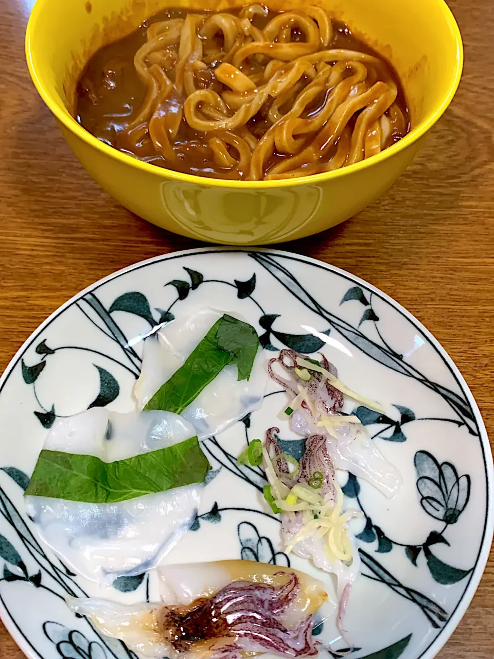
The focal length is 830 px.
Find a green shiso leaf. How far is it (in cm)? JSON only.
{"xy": [118, 473], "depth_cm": 33.7}
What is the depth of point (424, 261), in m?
0.382
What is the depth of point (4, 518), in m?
0.319
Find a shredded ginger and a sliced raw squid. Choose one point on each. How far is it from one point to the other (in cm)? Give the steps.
Shredded ginger: pixel (340, 385), depth: about 35.5 cm
Sliced raw squid: pixel (115, 520), depth: about 33.2 cm
Offset in the image plane: about 10.7 cm
Depth offset = 35.5 - 33.2 = 2.3 cm
Total distance = sqrt(offset in the image plane^2 + depth offset^2) = sqrt(10.7^2 + 2.3^2) = 10.9 cm
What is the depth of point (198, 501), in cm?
33.6
